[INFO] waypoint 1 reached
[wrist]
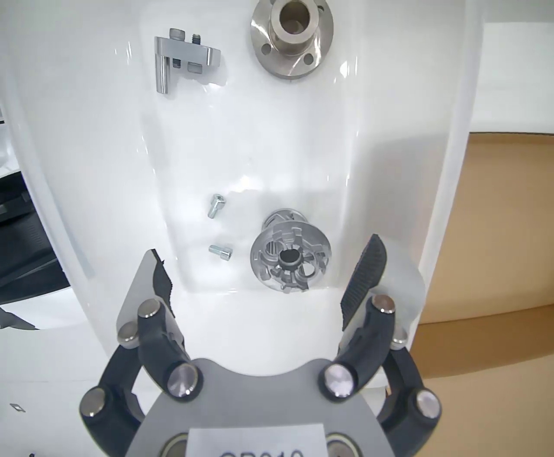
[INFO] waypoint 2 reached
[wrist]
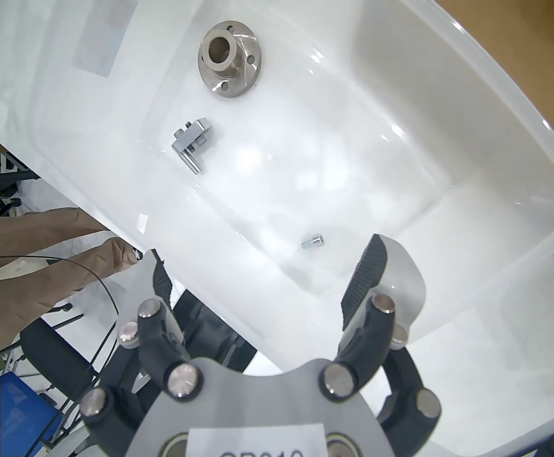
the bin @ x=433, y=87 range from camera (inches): 6
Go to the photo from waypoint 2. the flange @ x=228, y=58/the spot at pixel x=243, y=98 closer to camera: flange @ x=228, y=58
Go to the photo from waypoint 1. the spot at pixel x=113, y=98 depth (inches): 6
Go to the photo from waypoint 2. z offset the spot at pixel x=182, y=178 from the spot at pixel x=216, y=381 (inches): 7
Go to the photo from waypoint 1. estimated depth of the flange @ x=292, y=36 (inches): 5
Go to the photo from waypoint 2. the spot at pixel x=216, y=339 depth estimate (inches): 26
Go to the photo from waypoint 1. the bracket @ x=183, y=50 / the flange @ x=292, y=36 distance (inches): 3
